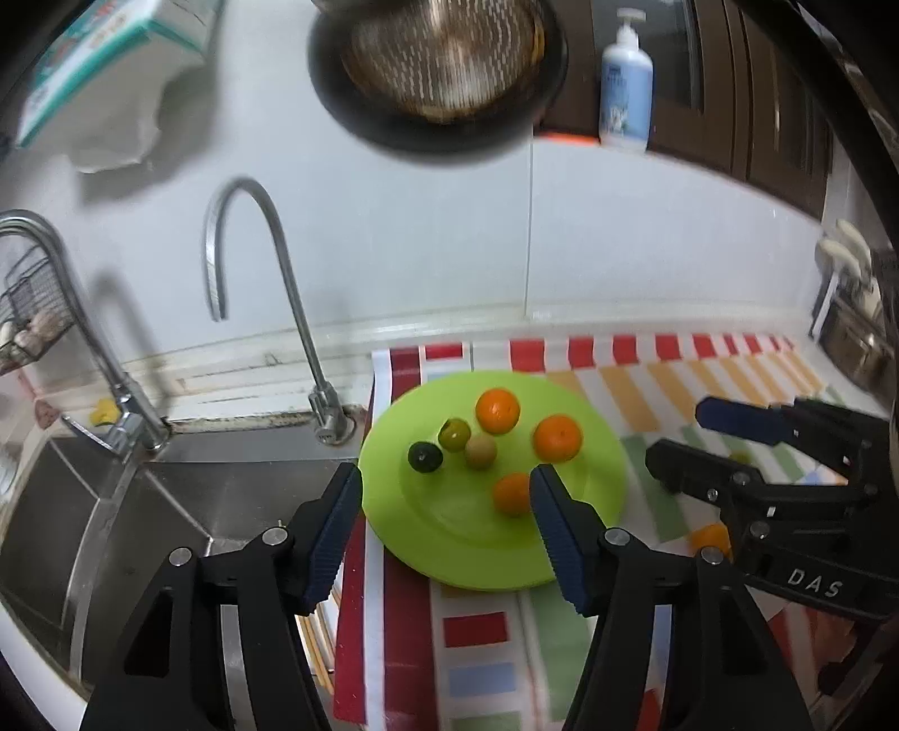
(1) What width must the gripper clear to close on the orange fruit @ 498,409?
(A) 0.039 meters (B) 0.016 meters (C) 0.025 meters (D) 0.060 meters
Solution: A
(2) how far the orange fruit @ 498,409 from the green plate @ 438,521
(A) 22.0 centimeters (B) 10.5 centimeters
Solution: B
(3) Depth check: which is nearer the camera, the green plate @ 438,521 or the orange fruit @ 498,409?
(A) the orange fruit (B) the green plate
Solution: B
